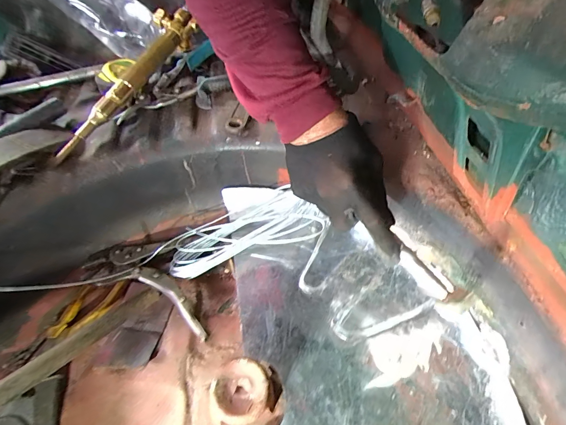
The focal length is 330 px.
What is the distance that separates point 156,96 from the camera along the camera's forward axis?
1.616ft

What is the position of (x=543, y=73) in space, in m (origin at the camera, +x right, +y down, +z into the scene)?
(0.095, -0.050, 0.120)

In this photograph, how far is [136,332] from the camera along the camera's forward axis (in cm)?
41.5

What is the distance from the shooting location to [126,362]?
1.260 feet

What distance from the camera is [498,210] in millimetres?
275

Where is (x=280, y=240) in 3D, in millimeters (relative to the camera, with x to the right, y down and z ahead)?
(-3, 40, 465)

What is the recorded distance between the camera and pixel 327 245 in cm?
46.9

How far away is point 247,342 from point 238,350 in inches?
0.80

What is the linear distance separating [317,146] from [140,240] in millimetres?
332

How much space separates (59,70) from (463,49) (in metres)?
0.642

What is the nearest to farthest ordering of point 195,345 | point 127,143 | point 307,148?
point 307,148 → point 195,345 → point 127,143

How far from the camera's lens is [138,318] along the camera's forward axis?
42.9cm

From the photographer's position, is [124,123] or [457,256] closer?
[457,256]

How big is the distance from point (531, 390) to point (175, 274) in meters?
0.412

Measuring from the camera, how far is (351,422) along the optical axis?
32.6 cm

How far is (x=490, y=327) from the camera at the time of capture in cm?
35.5

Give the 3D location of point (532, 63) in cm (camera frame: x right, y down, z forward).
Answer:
(9.3, -5.6, 12.4)

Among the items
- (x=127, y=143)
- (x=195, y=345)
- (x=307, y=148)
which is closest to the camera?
(x=307, y=148)

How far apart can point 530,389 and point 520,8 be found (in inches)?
12.98

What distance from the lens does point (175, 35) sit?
51.6 cm

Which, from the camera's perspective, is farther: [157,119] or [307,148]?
[157,119]

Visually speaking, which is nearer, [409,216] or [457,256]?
[457,256]

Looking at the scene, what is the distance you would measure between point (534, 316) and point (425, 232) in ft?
0.439
